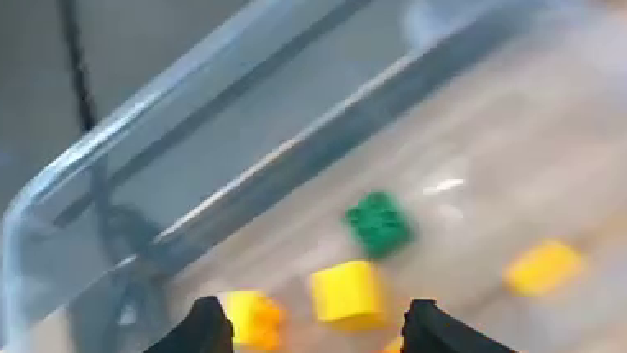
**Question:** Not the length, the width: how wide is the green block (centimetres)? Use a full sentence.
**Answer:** The green block has a width of 3.2 cm.

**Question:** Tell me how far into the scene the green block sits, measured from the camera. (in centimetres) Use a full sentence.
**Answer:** The depth at the green block is 31.2 cm.

